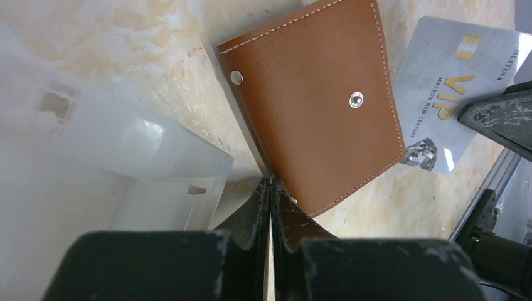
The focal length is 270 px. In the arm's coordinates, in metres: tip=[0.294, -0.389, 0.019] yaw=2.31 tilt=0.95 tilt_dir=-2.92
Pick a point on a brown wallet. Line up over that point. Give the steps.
Brown wallet: pixel (305, 64)
Where the gripper would land: (264, 183)
Gap right in the image ≈ 0.005 m
Gap up in the image ≈ 0.062 m
Image right, in the arm's axes = (cos(yaw), sin(yaw)) = (cos(2.31), sin(2.31)) = (-0.674, 0.739)
Image up, in the arm's axes = (-sin(yaw), cos(yaw)) = (-0.739, -0.674)
Move = gap right * image right + gap up * image up = 0.005 * (-0.674, 0.739) + 0.062 * (-0.739, -0.674) = (-0.049, -0.038) m
New position = tip + move = (0.294, -0.389) + (-0.049, -0.038) = (0.245, -0.427) m
Length of the move = sqrt((-0.049)^2 + (-0.038)^2) = 0.062 m
Lined up before the move (within 0.02 m)? 0.062 >= 0.02, so no
